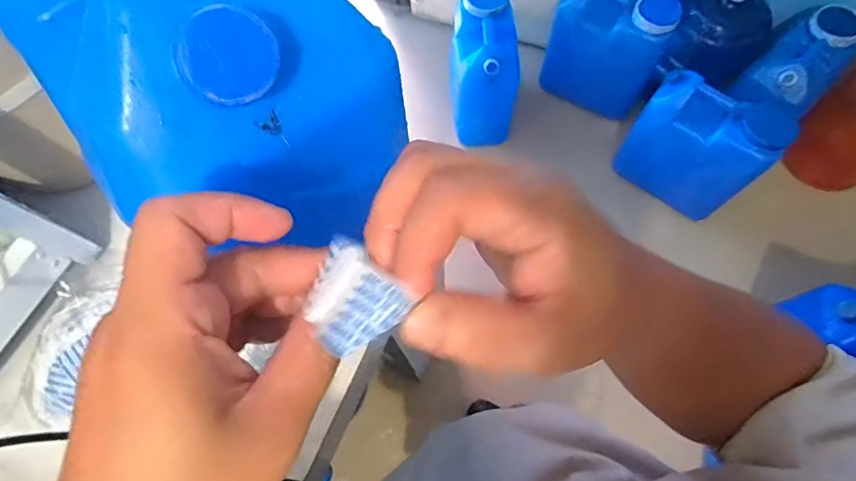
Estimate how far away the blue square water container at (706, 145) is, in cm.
134.5
